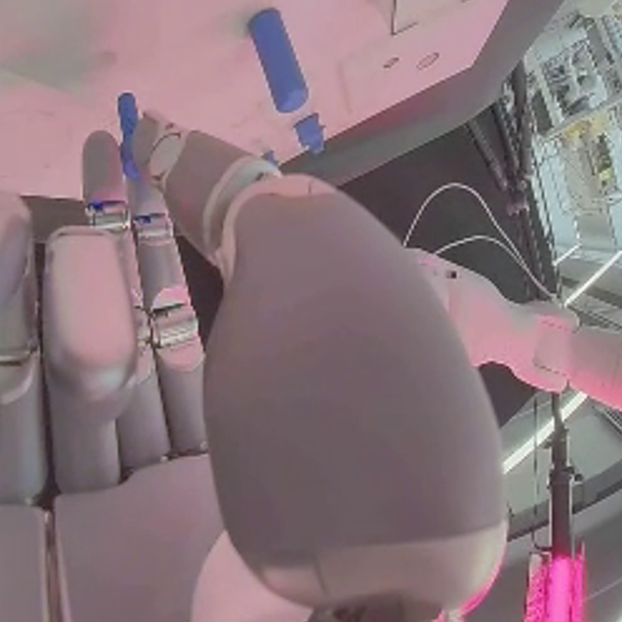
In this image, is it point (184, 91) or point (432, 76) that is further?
point (432, 76)

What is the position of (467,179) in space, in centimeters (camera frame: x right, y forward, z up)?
(38.4, 75.4, 23.6)

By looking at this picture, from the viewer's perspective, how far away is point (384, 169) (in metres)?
0.759

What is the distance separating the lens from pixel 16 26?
6.7 centimetres

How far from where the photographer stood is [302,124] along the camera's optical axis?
0.278 m

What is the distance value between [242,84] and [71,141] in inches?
4.50

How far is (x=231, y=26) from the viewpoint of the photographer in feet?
0.440

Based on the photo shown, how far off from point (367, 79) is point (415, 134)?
1.253ft

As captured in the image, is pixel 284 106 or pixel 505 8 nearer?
pixel 284 106

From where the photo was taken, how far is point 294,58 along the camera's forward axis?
0.431 ft

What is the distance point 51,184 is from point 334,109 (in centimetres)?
25.3

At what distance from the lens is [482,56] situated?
1.105ft

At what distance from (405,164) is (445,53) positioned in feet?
1.626

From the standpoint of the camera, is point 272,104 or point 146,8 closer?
point 146,8

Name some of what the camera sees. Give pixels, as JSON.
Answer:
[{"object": "small blue peg", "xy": [129, 119]}]

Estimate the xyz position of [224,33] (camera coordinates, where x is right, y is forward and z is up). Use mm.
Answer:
(-38, 136, 107)

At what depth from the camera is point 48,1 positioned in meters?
0.069

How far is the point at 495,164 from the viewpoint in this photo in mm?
735
